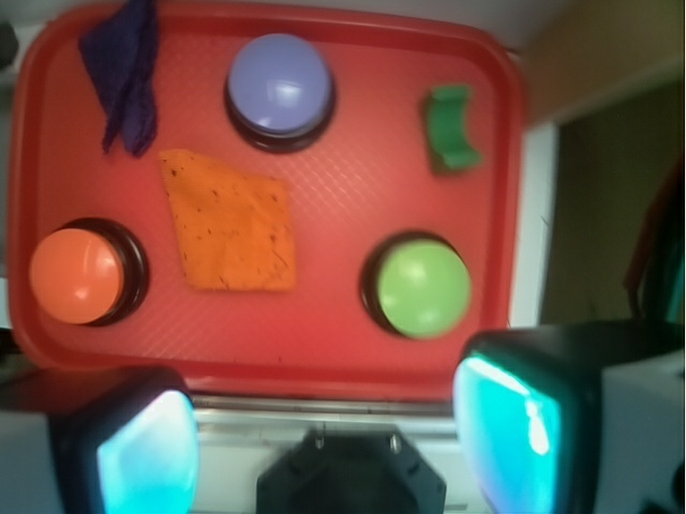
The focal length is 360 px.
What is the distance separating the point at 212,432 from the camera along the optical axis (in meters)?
0.268

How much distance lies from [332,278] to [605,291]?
23.3 cm

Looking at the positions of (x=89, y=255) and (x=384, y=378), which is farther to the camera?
(x=384, y=378)

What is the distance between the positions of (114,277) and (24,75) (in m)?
0.176

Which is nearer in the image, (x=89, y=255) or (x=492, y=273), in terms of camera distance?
(x=89, y=255)

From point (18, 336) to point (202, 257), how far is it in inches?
6.35

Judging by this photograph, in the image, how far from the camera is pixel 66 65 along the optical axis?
25.3 cm

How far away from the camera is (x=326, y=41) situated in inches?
10.42

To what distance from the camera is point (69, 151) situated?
0.842 ft

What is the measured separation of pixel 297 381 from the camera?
27.4 centimetres

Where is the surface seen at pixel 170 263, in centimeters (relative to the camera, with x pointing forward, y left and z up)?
(26.7, 11.8, -0.1)

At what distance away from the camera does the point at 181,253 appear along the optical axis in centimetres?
25.3

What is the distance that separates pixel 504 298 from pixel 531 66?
0.605ft

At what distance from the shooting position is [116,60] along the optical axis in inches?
9.44

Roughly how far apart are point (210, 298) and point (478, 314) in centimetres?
21.6

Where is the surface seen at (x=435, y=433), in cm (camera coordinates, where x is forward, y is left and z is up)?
(27.7, -8.8, -13.7)

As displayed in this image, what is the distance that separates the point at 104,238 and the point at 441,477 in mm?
310

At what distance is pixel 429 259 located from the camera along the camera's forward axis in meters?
0.247

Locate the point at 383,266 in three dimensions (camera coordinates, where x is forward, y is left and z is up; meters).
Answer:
(0.252, -0.041, -0.003)

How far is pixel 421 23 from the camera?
0.259 m
